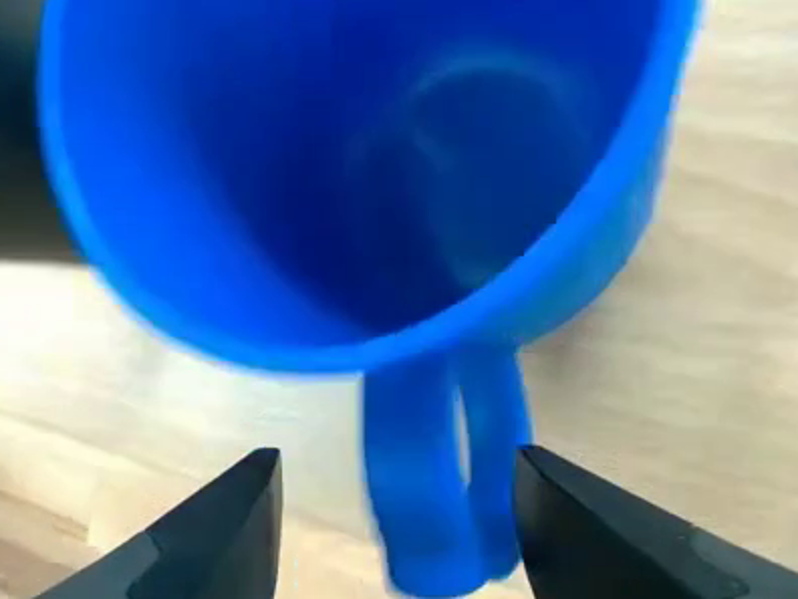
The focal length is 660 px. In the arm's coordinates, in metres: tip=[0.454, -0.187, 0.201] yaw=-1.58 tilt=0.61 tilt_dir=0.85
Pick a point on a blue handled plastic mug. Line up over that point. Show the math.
Blue handled plastic mug: at (355, 170)
Where the gripper would land: (403, 473)
Offset right in the picture ≈ -0.032 m
Offset up in the picture ≈ 0.069 m
Picture right, in the arm's axes = (cos(yaw), sin(yaw)) = (cos(-1.58), sin(-1.58)) = (-0.009, -1.000)
Picture up, in the arm's axes = (-sin(yaw), cos(yaw)) = (1.000, -0.009)
Move = offset right × picture right + offset up × picture up = -0.032 × (-0.009, -1.000) + 0.069 × (1.000, -0.009) = (0.069, 0.031) m
New position = tip + move = (0.454, -0.187) + (0.069, 0.031) = (0.523, -0.156) m
Distance to move = √(0.069² + 0.031²) = 0.076 m
Lined up already (within 0.02 m)? 0.076 ≥ 0.02, so no
